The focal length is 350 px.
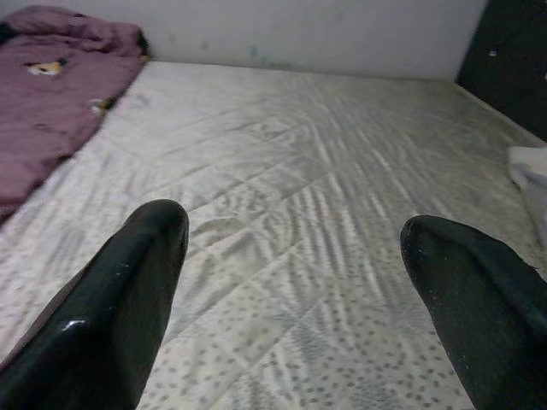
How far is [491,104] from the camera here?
47.00 inches

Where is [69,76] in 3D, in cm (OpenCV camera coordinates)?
(-58.2, -36.4, 97.5)

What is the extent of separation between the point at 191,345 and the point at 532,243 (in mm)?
619

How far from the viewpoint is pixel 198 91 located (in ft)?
3.43

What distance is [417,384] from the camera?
1.320 ft

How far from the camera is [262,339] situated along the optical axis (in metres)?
0.43

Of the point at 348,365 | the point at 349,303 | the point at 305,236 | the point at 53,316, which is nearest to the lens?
the point at 53,316

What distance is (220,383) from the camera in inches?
15.07

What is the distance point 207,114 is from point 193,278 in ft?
1.84

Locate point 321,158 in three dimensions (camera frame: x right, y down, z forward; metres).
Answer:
(0.106, -0.108, 0.802)

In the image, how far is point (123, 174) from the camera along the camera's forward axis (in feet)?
2.23

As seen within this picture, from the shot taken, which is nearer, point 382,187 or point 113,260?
point 113,260

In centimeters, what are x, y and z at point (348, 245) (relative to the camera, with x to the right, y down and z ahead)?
(12.0, 6.7, 57.8)

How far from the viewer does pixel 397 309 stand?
483mm

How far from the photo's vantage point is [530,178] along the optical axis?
2.369ft

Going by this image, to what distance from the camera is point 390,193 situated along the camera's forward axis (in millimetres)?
714

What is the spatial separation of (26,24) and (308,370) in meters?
1.32

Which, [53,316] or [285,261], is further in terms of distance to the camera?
[285,261]

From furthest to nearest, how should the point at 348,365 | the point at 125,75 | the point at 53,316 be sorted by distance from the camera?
the point at 125,75 > the point at 348,365 > the point at 53,316

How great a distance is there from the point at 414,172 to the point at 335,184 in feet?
0.69

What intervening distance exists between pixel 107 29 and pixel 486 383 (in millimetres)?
1343

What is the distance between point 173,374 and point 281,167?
0.47 meters

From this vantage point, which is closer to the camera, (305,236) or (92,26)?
(305,236)
